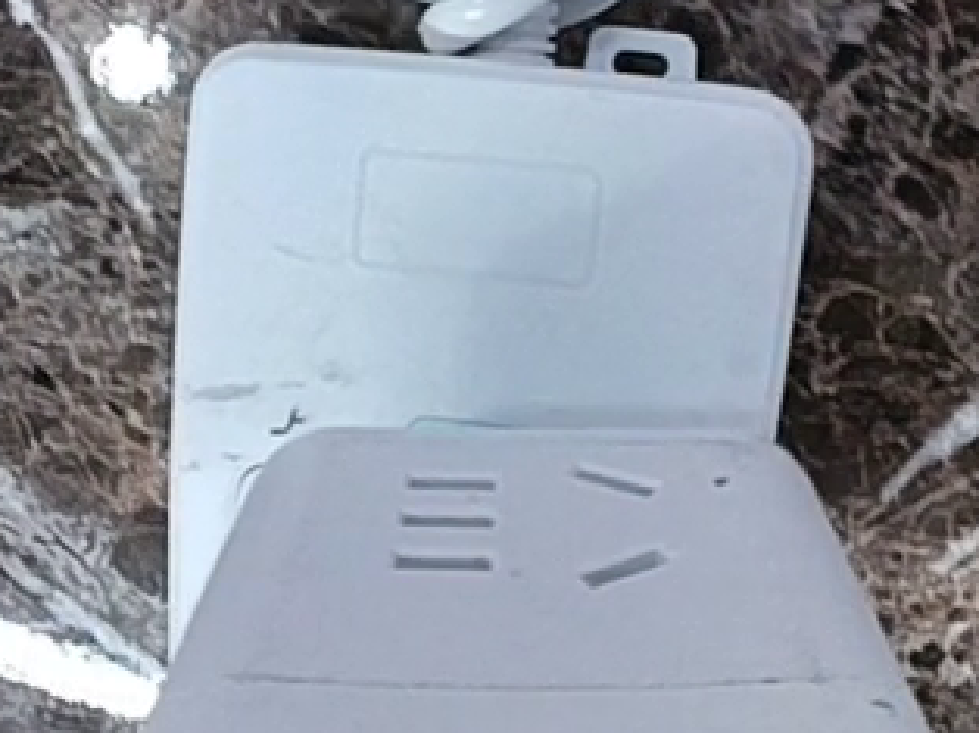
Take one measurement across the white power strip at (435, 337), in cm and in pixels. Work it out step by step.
Real size: about 7.5 cm
Opposite edges: (175, 349), (789, 322)
Apparent size = sqrt((789 - 175)^2 + (349 - 322)^2) = 615 px
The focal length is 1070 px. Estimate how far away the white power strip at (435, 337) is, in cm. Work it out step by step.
Depth = focal length * real size / apparent size = 1070 * 7.5 / 615 = 13.0 cm
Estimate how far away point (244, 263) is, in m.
0.13
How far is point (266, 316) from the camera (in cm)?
12.6
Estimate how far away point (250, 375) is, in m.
0.13
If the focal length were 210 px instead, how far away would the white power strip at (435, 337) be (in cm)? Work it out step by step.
Depth = focal length * real size / apparent size = 210 * 7.5 / 615 = 2.6 cm
